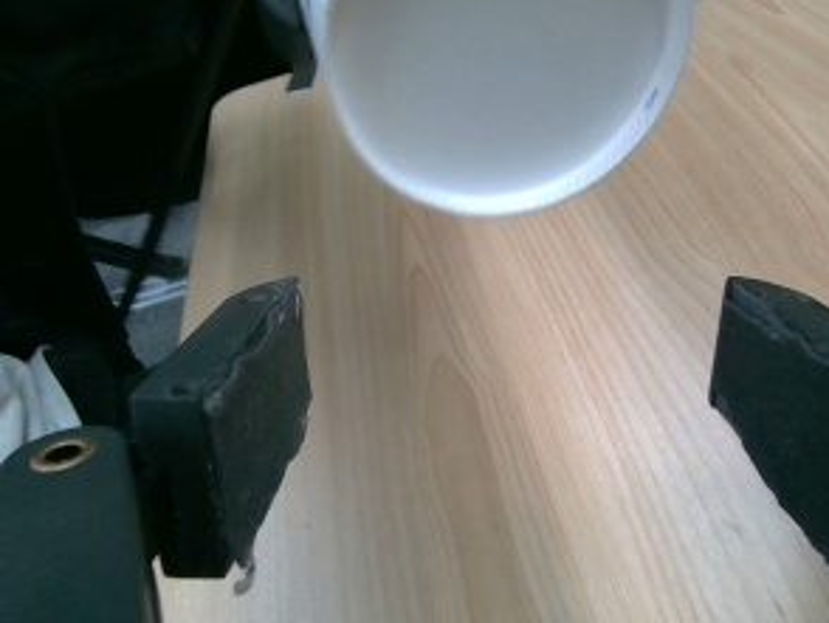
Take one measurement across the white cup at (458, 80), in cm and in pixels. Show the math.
True size: about 6.3 cm
Edges: (328, 80), (675, 80)
Size in pixels = 675 - 328 = 347 px
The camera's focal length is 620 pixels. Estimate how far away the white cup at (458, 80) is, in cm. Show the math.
Distance = focal length * true size / size in pixels = 620 * 6.3 / 347 = 11.3 cm
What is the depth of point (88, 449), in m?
0.064
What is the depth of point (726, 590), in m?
0.188
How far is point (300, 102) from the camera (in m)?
0.454
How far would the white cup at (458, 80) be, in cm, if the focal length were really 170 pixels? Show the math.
Distance = focal length * true size / size in pixels = 170 * 6.3 / 347 = 3.1 cm
